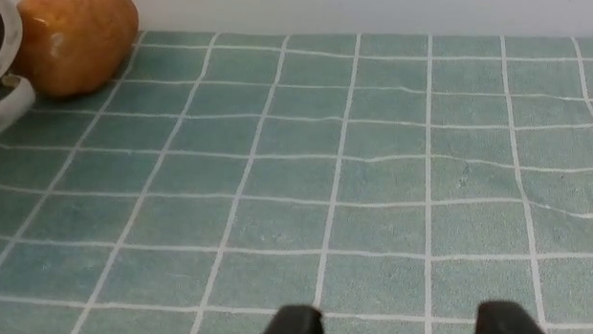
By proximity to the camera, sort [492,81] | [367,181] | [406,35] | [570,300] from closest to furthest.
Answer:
[570,300], [367,181], [492,81], [406,35]

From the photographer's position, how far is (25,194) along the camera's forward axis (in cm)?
46.6

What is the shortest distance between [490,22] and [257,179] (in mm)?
221

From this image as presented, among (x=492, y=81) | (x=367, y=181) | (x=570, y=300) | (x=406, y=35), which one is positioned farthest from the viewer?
(x=406, y=35)

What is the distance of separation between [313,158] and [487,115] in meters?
0.11

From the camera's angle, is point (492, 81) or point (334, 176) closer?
point (334, 176)

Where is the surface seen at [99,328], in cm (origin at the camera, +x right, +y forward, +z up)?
(-8.3, 37.9, -6.8)

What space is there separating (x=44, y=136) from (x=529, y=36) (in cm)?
32.0

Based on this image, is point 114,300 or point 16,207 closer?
point 114,300

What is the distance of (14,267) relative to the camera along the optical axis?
41.8cm

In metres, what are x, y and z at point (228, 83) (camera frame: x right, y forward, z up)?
(-0.043, 0.555, 0.053)

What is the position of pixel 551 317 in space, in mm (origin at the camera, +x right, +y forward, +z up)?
(108, 361, -64)

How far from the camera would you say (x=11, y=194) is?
46.7 centimetres

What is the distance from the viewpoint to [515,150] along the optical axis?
47.1cm

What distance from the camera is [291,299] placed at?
1.263 ft

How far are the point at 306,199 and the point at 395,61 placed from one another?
0.520 feet

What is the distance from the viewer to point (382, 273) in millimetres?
393

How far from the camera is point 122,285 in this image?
40.2 centimetres

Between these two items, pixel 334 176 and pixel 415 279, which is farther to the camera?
pixel 334 176

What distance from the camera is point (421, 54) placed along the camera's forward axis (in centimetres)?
57.4

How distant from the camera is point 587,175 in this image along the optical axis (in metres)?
0.45

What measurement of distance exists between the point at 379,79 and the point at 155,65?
149 mm

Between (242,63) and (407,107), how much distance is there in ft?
0.40
